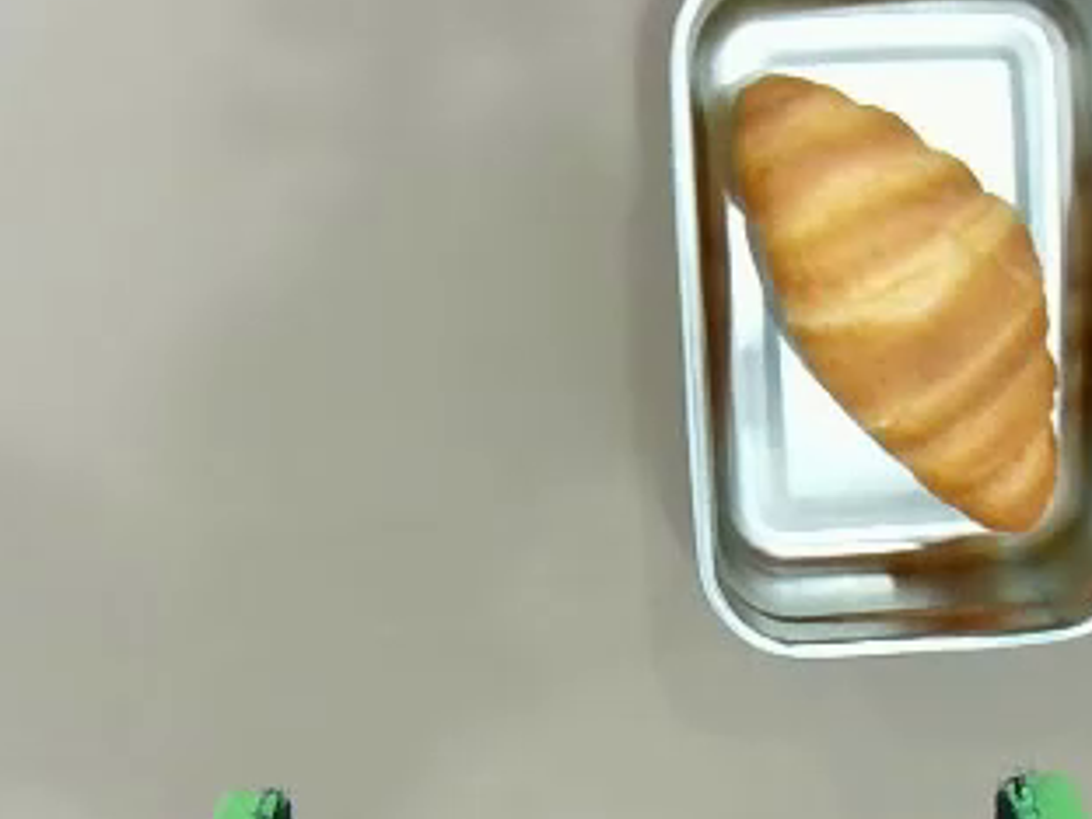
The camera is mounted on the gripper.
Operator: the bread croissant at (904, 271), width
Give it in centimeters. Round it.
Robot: 7 cm
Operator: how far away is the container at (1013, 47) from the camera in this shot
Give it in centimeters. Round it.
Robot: 34 cm
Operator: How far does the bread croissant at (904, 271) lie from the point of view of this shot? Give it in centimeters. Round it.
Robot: 31 cm
